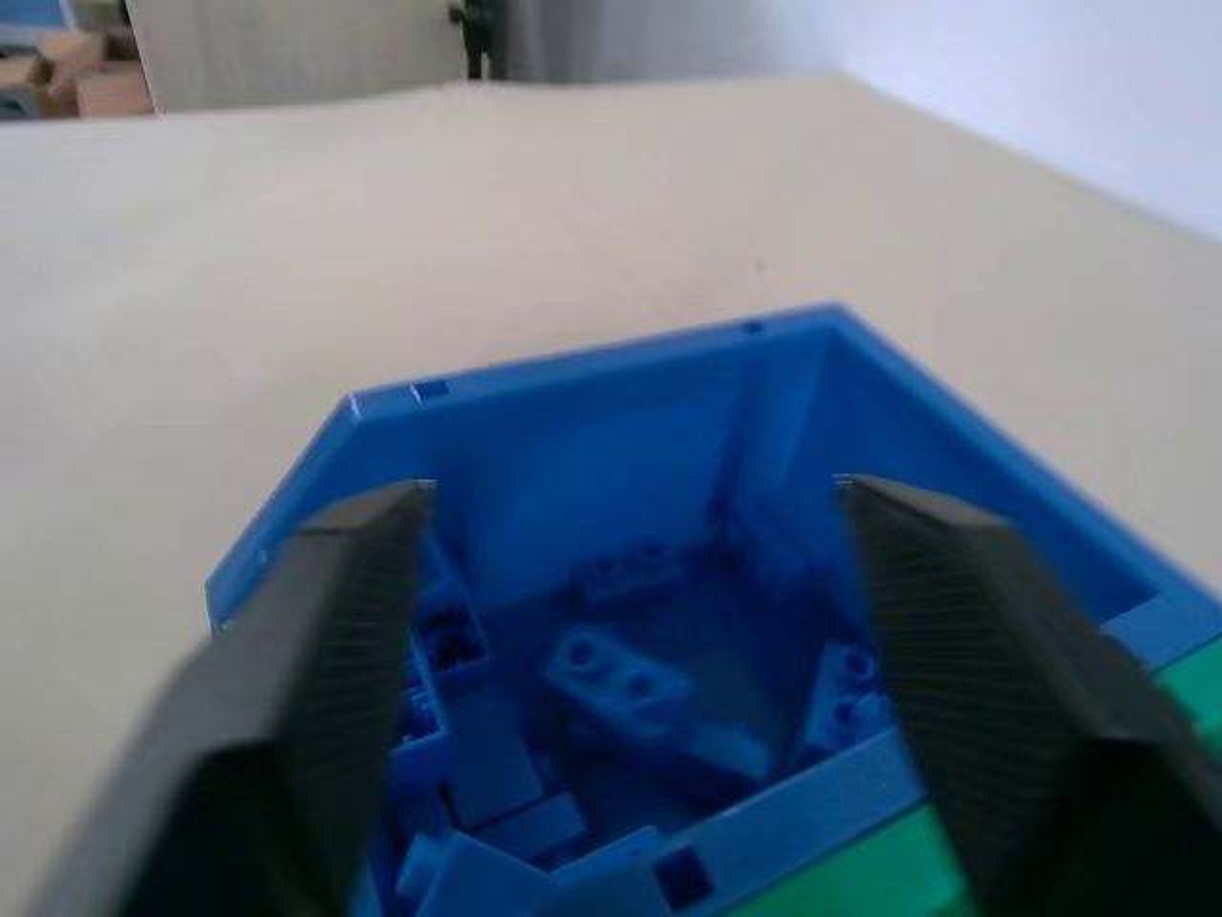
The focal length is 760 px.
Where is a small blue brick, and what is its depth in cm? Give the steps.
Pixel: (545, 830)
Opposite edges: (522, 812), (544, 856)
Apparent size = √((544 - 522)² + (856 - 812)²) = 49 px
True size ≈ 1.0 cm
Distance from the camera = focal length × true size / apparent size = 760 × 1.0 / 49 = 15.5 cm
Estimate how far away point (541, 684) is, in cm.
20.2
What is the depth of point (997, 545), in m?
0.074
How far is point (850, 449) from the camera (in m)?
0.219
